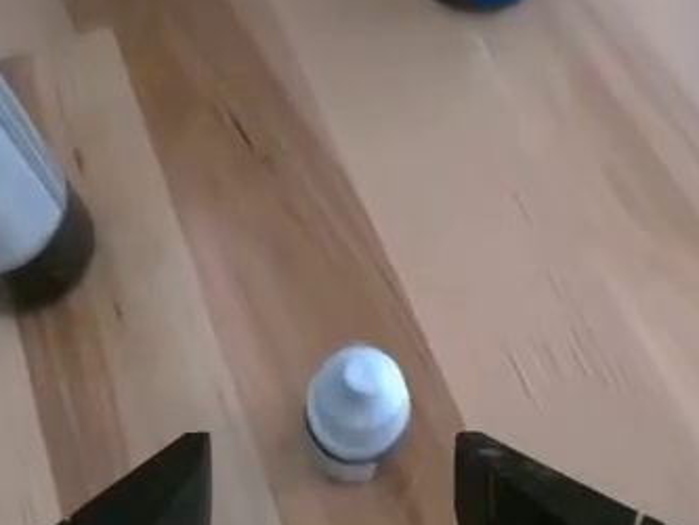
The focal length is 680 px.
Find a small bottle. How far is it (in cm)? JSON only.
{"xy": [359, 391], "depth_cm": 10.7}
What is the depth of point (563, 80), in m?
0.174
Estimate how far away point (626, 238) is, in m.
0.158
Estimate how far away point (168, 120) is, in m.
0.178
